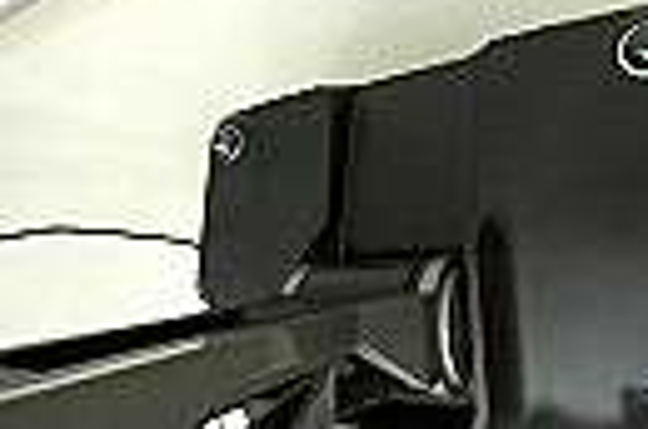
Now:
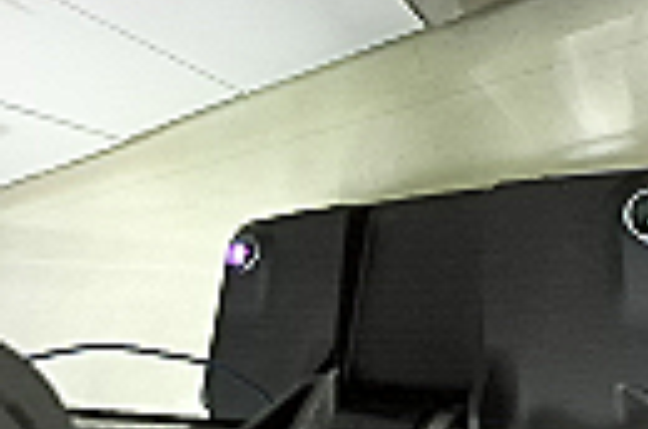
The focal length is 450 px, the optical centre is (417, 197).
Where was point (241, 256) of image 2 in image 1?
[226, 147]
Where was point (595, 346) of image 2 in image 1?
[588, 186]
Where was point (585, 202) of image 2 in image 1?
[578, 47]
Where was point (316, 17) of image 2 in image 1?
out of view
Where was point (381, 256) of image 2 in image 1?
[369, 135]
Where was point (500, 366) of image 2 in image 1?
[495, 215]
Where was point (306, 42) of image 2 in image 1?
out of view
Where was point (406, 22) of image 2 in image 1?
out of view
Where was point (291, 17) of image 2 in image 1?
out of view
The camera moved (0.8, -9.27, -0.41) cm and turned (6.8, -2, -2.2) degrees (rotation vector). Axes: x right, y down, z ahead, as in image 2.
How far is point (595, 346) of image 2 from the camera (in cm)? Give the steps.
In image 1: (588, 186)
Lens distortion: small
With the camera's turn undone = (588, 186) rotated by (-6.8, 2, 2.2) degrees = (606, 247)
Shift in y = 247 - 346 = -99 px
Pixels from centre = 247 - 197 = 50 px
Depth = (focal length · move down - pixels from centre · move ahead) / shift = (450 · (-9.27) - 50 · (-0.41)) / (-99) = (-4171.5 - (-20.5)) / (-99) = -4151 / (-99) = 41.9 cm
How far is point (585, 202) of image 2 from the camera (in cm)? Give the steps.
In image 1: (578, 47)
Lens distortion: small
With the camera's turn undone = (578, 47) rotated by (-6.8, 2, 2.2) degrees = (595, 109)
Shift in y = 109 - 202 = -93 px
Pixels from centre = 109 - 197 = -88 px
Depth = (focal length · move down - pixels from centre · move ahead) / shift = (450 · (-9.27) - (-88) · (-0.41)) / (-93) = (-4171.5 - 36.08) / (-93) = -4207.58 / (-93) = 45.2 cm
